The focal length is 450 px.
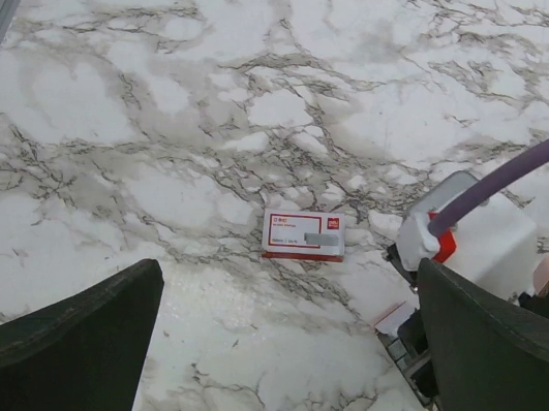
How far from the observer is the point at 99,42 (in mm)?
436

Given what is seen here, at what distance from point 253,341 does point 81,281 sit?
14.8 centimetres

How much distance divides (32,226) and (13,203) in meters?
0.026

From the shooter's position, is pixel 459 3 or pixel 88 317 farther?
pixel 459 3

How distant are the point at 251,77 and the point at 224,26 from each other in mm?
63

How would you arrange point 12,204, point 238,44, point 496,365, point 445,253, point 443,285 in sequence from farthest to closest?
1. point 238,44
2. point 12,204
3. point 445,253
4. point 443,285
5. point 496,365

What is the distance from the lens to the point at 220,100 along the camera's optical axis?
1.378 feet

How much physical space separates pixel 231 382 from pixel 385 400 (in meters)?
0.123

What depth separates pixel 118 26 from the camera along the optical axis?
44.1cm

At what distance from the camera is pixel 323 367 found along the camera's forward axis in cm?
35.5

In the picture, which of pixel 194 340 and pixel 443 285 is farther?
pixel 194 340

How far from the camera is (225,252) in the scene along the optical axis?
381 millimetres

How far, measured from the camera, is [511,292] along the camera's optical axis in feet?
0.638

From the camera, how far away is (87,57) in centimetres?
43.2

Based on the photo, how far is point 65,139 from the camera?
40.8 centimetres

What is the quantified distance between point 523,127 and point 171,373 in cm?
38.7

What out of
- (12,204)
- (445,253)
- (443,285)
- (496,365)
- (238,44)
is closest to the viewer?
(496,365)

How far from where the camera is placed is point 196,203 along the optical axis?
39.2cm

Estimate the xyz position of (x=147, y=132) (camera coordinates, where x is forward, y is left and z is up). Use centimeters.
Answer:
(41.1, 11.3, 6.5)

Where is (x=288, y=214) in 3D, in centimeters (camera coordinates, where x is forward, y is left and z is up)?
(37.4, -1.3, -0.7)

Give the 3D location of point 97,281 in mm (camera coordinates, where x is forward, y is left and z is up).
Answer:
(374, 143, -62)

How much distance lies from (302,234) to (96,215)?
174mm

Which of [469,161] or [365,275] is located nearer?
[365,275]
